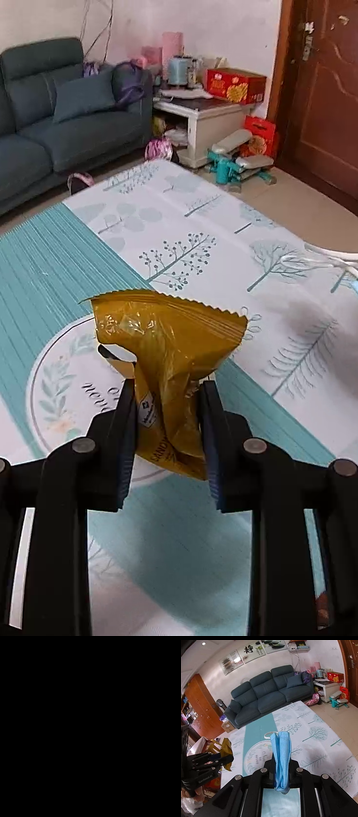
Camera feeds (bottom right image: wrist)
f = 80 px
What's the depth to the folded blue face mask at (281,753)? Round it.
0.1 m.
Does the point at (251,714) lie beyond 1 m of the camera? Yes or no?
Yes.
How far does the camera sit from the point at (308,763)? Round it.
0.3 m.
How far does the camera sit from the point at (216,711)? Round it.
2.2 m.
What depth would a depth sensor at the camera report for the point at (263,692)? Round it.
2.0 m.
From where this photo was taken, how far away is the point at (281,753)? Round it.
0.1 m.
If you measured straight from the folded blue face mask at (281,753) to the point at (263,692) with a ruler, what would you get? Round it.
2.1 m.
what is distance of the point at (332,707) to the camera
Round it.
1.3 m.
